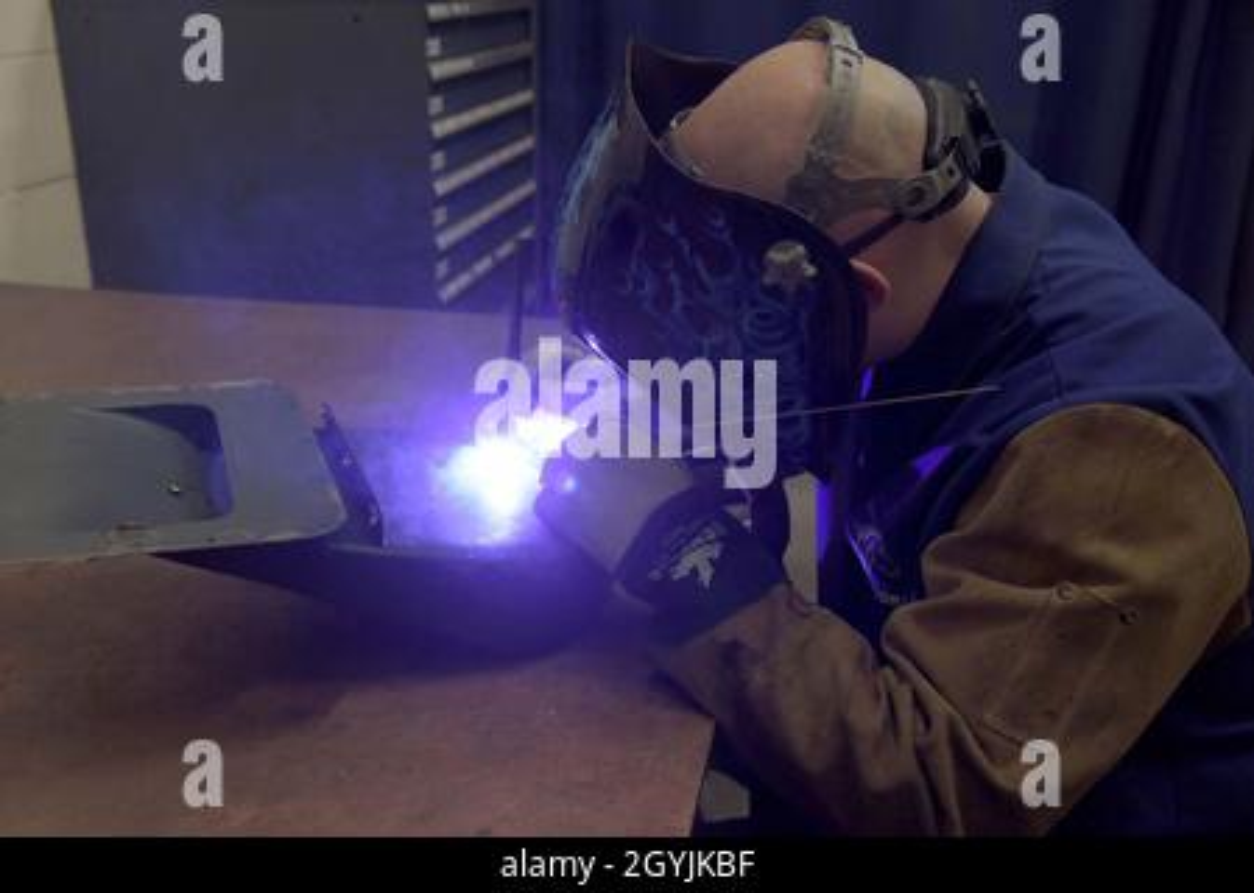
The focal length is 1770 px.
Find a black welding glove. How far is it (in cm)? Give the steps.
Location: (660, 537)
Opposite edges: (546, 467), (763, 595)
Span in the image = √((763 − 546)² + (595 − 467)²) = 252 px
Real span ≈ 18.5 cm
Distance from the camera = focal length × real span ÷ span in the image = 1770 × 18.5 ÷ 252 = 129.9 cm
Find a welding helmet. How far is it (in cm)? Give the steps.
Location: (738, 244)
Opposite edges: (554, 283), (1001, 171)
Span in the image = √((1001 − 554)² + (283 − 171)²) = 461 px
Real span ≈ 33.5 cm
Distance from the camera = focal length × real span ÷ span in the image = 1770 × 33.5 ÷ 461 = 128.6 cm
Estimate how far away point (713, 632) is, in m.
1.257
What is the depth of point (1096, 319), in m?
1.279
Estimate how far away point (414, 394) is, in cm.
170.4
